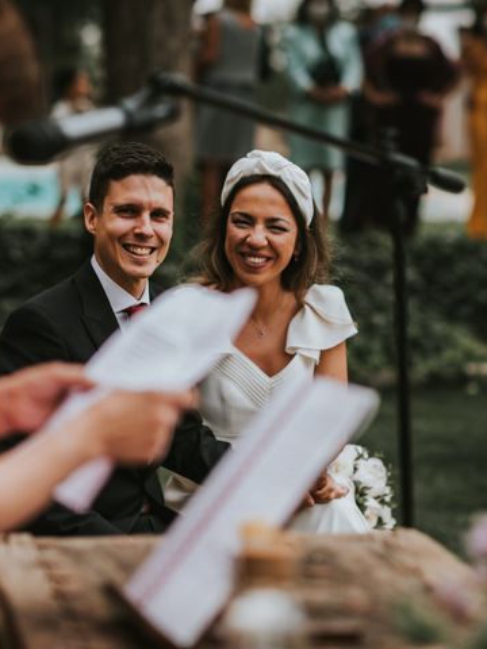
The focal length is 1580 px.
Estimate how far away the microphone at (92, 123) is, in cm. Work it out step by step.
Edges: (6, 152), (176, 102)
Physical size across the view ≈ 28.1 cm
Size in the image = √((176 − 6)² + (152 − 102)²) = 177 px
Depth = focal length × physical size ÷ size in the image = 1580 × 28.1 ÷ 177 = 250.8 cm
